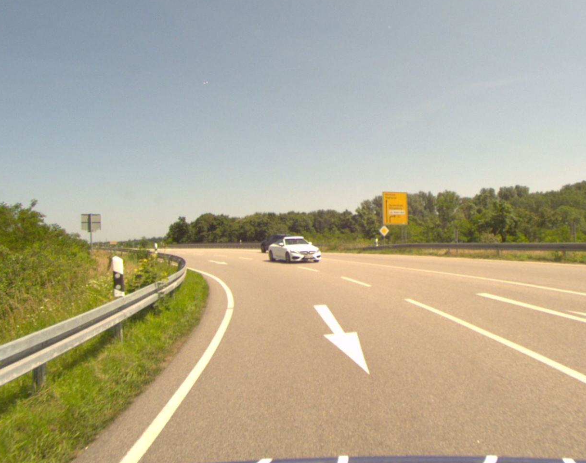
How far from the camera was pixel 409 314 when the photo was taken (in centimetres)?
832

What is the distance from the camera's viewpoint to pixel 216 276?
61.4 ft

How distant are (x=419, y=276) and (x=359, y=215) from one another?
133ft

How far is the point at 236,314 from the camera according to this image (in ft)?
31.7

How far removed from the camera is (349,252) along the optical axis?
33061mm

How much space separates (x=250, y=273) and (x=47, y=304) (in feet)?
34.4

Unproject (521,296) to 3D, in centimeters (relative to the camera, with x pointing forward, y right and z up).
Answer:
(950, 532, -149)

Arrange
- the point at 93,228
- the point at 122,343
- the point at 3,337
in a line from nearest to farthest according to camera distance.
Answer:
the point at 122,343 → the point at 3,337 → the point at 93,228

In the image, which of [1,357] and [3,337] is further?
[3,337]

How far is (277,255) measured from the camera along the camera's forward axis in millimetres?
25551

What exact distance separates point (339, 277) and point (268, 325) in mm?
7810

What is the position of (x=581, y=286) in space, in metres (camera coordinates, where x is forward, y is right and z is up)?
(10.25, 7.36, -1.40)

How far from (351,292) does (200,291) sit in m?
4.50

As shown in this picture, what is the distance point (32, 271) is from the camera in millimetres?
13124

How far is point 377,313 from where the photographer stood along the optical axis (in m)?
8.63

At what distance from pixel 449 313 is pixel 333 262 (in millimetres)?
15987

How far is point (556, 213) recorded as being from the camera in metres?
36.3

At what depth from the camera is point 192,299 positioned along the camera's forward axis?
1093 centimetres

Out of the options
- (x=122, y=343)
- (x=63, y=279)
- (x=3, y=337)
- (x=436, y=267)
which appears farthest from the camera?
(x=436, y=267)

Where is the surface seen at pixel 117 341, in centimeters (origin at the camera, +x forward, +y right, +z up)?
(629, -232, -150)

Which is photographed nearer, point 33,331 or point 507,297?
point 33,331

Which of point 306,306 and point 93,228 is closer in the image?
point 306,306

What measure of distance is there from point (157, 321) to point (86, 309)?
7.69 ft
